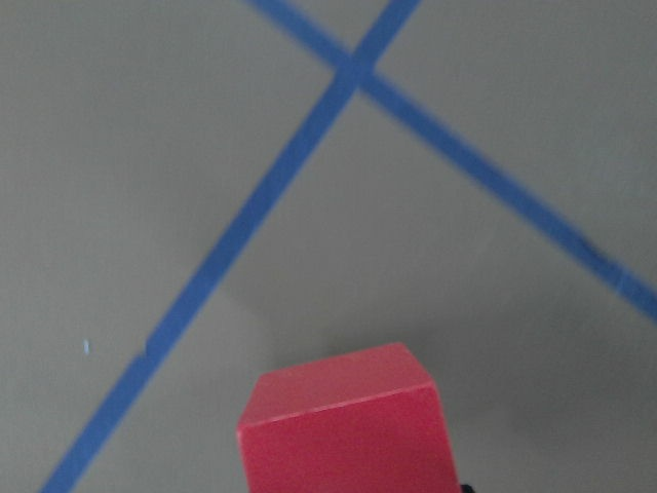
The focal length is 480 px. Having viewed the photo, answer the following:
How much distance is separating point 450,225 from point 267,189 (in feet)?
0.244

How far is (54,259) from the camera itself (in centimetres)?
18.4

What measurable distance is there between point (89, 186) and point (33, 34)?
6.2cm

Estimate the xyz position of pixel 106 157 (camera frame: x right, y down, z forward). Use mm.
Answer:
(-86, -35, 184)

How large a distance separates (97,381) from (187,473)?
0.167 ft

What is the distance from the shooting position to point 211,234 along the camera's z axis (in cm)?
18.7

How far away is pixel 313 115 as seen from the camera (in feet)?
0.617

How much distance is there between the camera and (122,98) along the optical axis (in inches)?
7.25

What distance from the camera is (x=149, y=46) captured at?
18.4 cm

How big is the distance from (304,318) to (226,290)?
1.29 inches

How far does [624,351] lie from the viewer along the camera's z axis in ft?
0.643

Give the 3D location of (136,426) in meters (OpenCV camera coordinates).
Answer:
(-0.075, 0.070, 0.186)

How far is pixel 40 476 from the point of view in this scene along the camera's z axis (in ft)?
0.607

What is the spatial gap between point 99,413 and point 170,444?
3.0 cm

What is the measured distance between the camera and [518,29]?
0.630 ft

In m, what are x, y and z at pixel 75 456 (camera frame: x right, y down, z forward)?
(-0.099, 0.081, 0.185)

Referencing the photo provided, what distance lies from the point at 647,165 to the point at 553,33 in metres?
0.067

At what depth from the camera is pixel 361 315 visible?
7.48 inches
